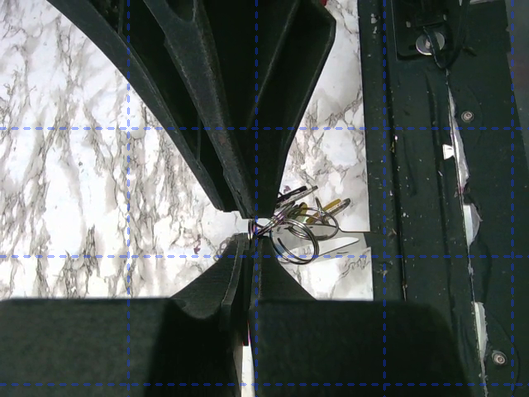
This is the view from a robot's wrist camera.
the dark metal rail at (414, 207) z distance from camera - 0.347 m
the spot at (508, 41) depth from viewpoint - 0.349 m
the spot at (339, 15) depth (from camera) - 0.417 m
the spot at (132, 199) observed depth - 0.449 m
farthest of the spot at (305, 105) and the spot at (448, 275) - the spot at (448, 275)
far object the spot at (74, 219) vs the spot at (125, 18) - the spot at (74, 219)
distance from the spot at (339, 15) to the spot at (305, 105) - 0.363 m
